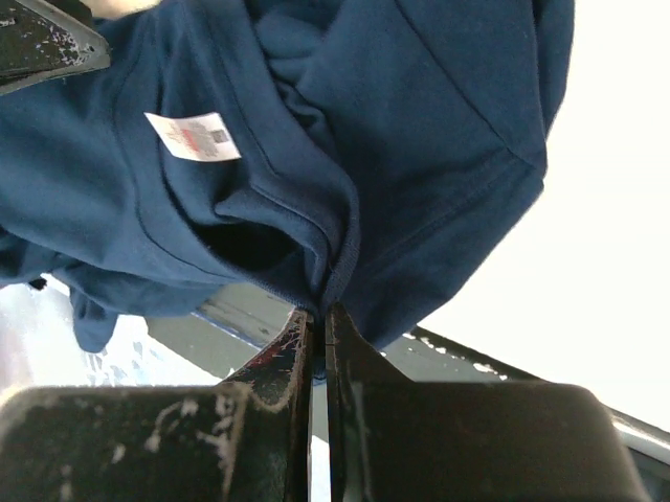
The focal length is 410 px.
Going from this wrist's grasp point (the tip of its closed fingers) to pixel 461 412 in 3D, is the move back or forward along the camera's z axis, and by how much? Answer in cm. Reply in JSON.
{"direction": "back", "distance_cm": 11.6}

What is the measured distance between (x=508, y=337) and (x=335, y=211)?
119mm

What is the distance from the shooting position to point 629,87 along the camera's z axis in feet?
0.52

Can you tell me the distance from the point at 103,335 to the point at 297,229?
27.0cm

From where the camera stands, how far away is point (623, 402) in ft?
0.64

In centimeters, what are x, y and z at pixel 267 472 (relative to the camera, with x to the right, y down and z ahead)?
(-0.6, 2.0, 3.8)

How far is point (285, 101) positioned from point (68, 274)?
0.21 m

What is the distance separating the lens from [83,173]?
0.21 m

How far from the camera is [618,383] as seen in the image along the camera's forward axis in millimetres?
192

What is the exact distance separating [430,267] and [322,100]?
0.09m

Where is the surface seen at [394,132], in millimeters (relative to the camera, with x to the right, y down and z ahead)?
(25, -53, 176)

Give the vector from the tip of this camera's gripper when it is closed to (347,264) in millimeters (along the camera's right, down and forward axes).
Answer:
(8, -17, 5)

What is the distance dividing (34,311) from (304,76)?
49.8 centimetres

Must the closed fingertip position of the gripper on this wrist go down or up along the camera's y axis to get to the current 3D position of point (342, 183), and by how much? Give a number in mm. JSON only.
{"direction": "up", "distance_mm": 48}

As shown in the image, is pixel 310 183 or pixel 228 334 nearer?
pixel 310 183

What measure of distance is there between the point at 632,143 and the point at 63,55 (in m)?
0.23

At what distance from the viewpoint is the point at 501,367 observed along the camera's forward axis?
8.61 inches

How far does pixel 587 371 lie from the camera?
0.20m

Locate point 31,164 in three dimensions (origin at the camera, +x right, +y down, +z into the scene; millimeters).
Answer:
(-155, -46, 207)

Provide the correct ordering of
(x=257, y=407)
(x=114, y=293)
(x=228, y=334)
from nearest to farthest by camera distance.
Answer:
(x=257, y=407) < (x=114, y=293) < (x=228, y=334)

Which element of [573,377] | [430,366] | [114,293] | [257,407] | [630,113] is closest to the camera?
[257,407]

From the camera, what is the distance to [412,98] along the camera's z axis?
168 mm

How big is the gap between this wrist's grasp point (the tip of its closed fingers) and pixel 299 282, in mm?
15

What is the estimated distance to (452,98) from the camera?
16.6cm

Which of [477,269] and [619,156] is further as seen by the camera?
[477,269]

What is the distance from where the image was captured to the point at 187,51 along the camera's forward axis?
18.9 cm

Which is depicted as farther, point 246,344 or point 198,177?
point 246,344
